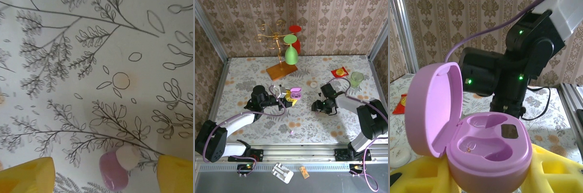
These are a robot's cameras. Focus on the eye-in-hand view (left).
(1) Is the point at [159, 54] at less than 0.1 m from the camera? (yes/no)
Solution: yes
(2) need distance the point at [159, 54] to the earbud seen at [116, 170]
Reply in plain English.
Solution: The vector from the point at [159, 54] to the earbud seen at [116, 170] has a length of 0.063 m.
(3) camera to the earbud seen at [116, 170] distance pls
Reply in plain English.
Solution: The earbud seen at [116, 170] sits 0.100 m from the camera.
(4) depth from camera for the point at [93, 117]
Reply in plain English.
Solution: The camera sees the point at [93, 117] at a depth of 0.108 m.
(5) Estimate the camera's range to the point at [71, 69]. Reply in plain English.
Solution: The distance from the camera to the point at [71, 69] is 0.105 m.
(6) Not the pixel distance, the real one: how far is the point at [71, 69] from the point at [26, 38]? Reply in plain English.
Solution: The direct distance between the point at [71, 69] and the point at [26, 38] works out to 0.035 m.
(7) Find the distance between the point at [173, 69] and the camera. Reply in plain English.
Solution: Judging by eye, the point at [173, 69] is 0.081 m from the camera.
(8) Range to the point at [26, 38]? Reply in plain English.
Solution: Along the camera's viewing axis, the point at [26, 38] is 0.112 m out.
